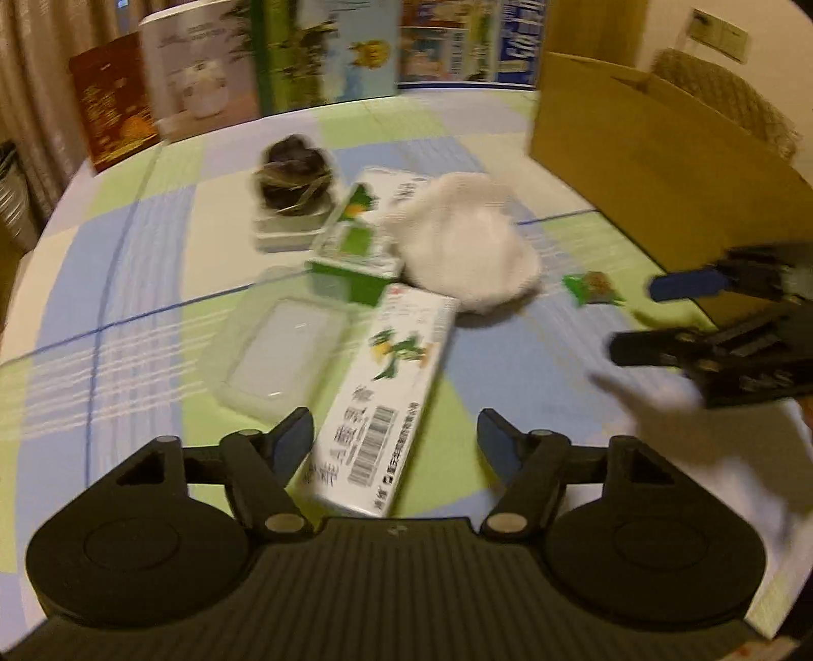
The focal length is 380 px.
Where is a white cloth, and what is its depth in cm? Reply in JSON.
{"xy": [458, 246], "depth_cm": 20.5}
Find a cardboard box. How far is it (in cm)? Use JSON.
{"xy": [679, 177], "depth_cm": 22.1}
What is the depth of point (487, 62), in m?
0.509
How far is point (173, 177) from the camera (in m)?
0.339
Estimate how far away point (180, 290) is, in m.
0.239
